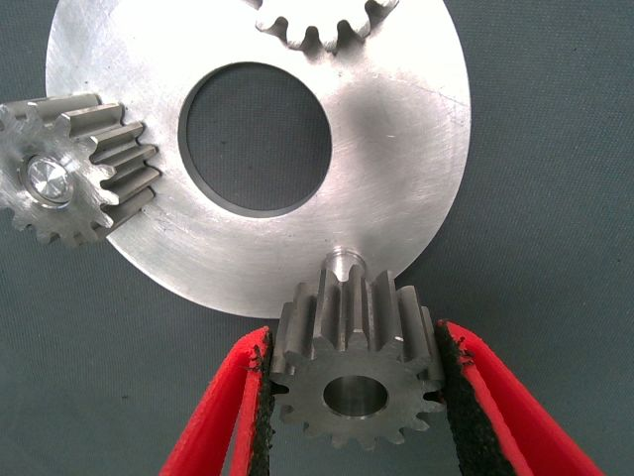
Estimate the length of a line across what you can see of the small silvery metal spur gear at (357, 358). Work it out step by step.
Physical span ≈ 5.7 cm
Edges: (357, 254), (357, 440)
Apparent span = 440 - 254 = 186 px
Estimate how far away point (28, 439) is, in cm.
20.0
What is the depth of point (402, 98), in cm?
10.9
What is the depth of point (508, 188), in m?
0.123
